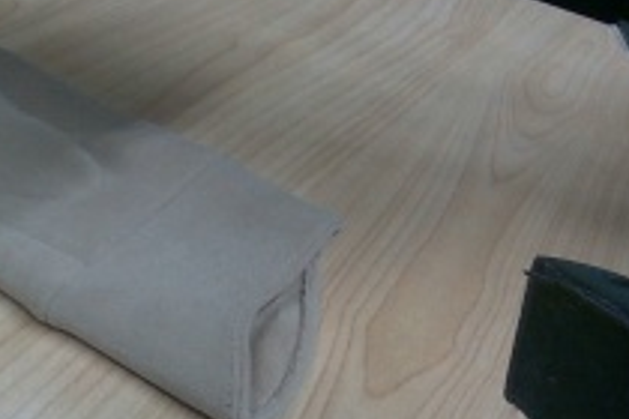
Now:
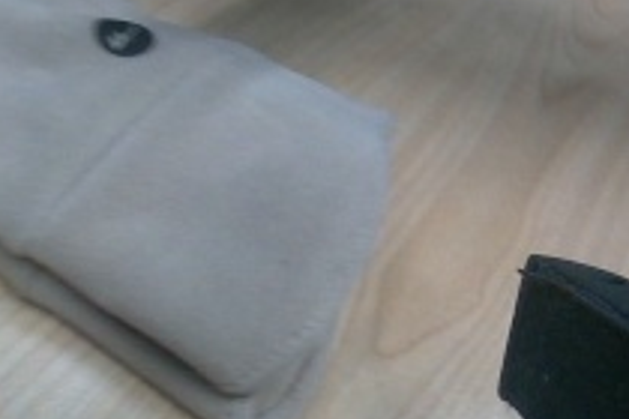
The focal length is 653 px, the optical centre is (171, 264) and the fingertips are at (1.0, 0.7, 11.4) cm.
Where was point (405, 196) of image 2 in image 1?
[383, 260]
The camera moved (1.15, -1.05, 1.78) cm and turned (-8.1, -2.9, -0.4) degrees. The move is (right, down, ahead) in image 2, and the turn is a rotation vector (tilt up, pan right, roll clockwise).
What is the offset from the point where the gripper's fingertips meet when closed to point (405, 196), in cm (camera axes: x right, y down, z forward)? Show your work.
In image 1: (383, 260)
Lens distortion: small
Without the rotation = (383, 260) rotated by (8.1, 2.9, 0.4) degrees = (423, 168)
Shift in y = 168 - 196 = -28 px
Pixels from centre = 168 - 264 = -96 px
Depth = (focal length * move down - pixels from centre * move ahead) / shift = (653 * (-1.05) - (-96) * 1.78) / (-28) = (-685.65 - (-170.88)) / (-28) = -514.77 / (-28) = 18.4 cm
Right of the camera = (x - centre x) * depth / focal length = (405 - 171) * 18.4 / 653 = 6.6 cm
Down from the camera = (y - centre y) * depth / focal length = (196 - 264) * 18.4 / 653 = -1.9 cm
From the fingertips = (right, down, depth) - fingertips = (6.6, -1.9, 18.4) - (1.0, 0.7, 11.4) = (5.6, -2.6, 7.0) cm
Would the fingertips close on that exact spot? no
